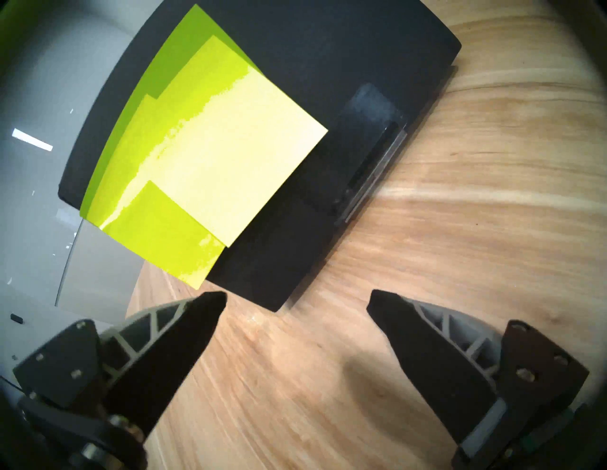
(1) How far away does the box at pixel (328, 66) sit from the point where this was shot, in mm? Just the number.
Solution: 112
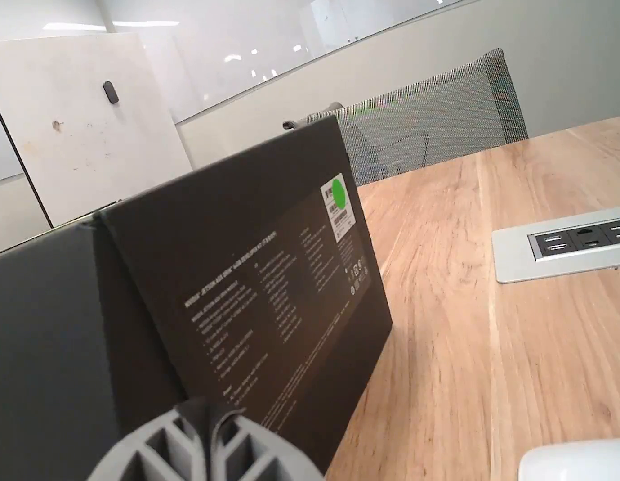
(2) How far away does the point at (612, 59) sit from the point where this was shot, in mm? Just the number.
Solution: 2190
